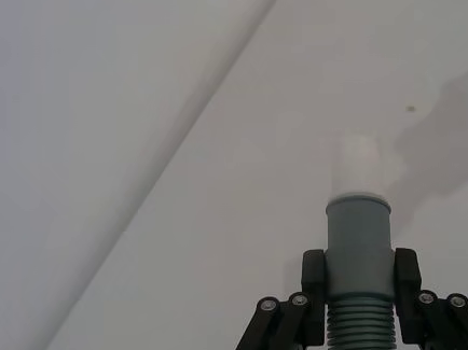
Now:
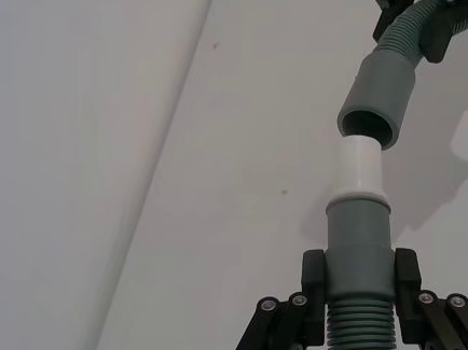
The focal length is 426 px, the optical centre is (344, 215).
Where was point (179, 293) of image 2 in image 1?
[261, 188]
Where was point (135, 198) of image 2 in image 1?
[236, 59]
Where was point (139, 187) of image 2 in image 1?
[244, 48]
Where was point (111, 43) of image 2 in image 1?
out of view
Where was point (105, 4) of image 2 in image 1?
out of view
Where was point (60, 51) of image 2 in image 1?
out of view
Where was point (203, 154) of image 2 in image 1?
[331, 31]
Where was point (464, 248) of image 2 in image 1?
out of view
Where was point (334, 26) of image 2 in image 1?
out of view
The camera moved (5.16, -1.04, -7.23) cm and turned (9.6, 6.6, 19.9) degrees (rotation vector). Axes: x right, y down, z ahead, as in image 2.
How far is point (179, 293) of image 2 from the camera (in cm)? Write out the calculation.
Match in image 1: (261, 188)
Lens distortion: small
Without the rotation = (261, 188) rotated by (-9.6, -6.6, -19.9) degrees = (217, 298)
Parallax in x = 217 − 179 = 38 px
Pixels from centre = 217 − 344 = -127 px
Depth = (focal length × move right − pixels from centre × move ahead) / parallax = (426 × 5.16 − (-127) × (-7.23)) / 38 = (2198.16 − 918.21) / 38 = 1279.95 / 38 = 33.7 cm
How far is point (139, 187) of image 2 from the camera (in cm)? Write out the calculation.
Match in image 1: (244, 48)
Lens distortion: small
Without the rotation = (244, 48) rotated by (-9.6, -6.6, -19.9) degrees = (158, 171)
Parallax in x = 158 − 139 = 19 px
Pixels from centre = 158 − 344 = -186 px
Depth = (focal length × move right − pixels from centre × move ahead) / parallax = (426 × 5.16 − (-186) × (-7.23)) / 19 = (2198.16 − 1344.78) / 19 = 853.38 / 19 = 44.9 cm
